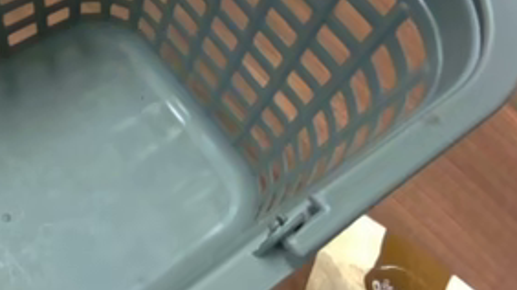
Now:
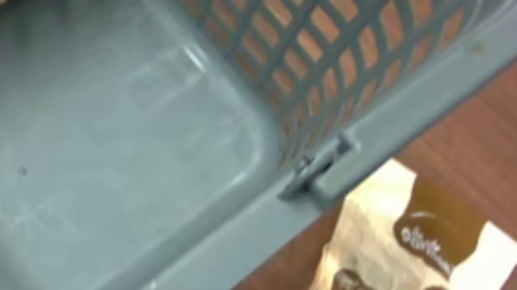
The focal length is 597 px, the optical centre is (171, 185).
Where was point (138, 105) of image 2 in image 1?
[121, 156]
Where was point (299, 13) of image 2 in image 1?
[276, 76]
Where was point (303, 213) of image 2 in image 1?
[277, 269]
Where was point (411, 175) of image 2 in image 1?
[381, 229]
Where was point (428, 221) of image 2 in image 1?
[397, 274]
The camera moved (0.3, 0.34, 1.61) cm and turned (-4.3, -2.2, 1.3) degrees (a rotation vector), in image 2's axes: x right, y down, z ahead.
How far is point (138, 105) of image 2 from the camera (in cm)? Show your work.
Same point in image 1: (121, 156)
Lens distortion: small
Without the rotation = (121, 156) rotated by (4.3, 2.2, -1.3) degrees = (143, 112)
Shift in y = 112 - 105 = 7 px, too small to triangulate
Depth ≈ 45.6 cm
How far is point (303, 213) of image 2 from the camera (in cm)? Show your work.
Same point in image 1: (277, 269)
Lens distortion: small
Without the rotation = (277, 269) rotated by (4.3, 2.2, -1.3) degrees = (301, 221)
Shift in y = 221 - 213 = 8 px, too small to triangulate
Depth ≈ 18.3 cm
